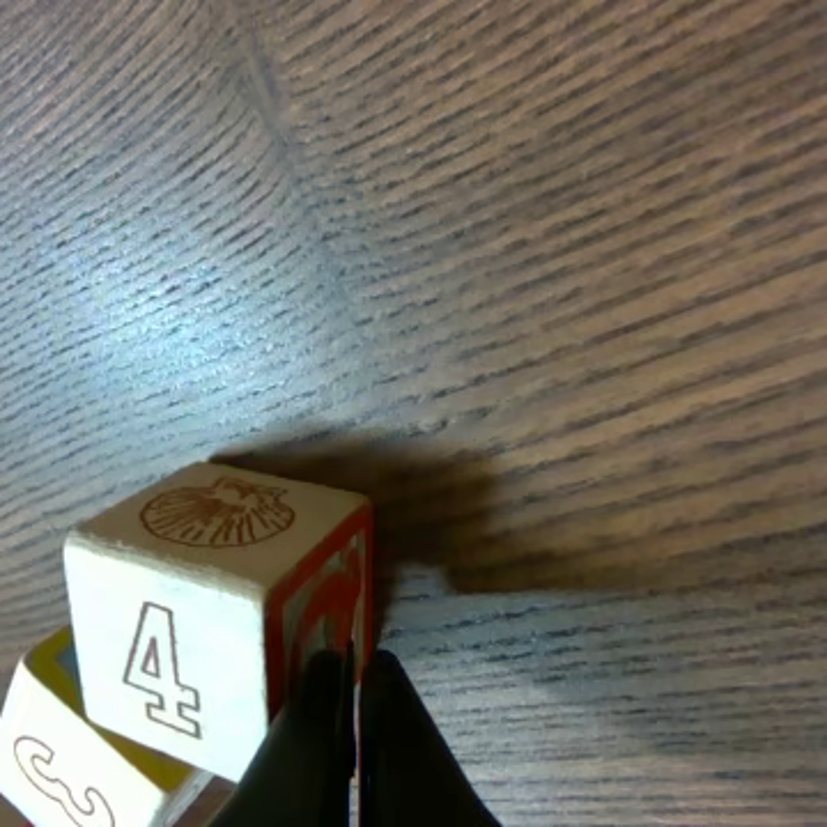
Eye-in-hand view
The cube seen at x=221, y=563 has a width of 0.040 m.
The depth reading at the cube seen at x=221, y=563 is 0.087 m.
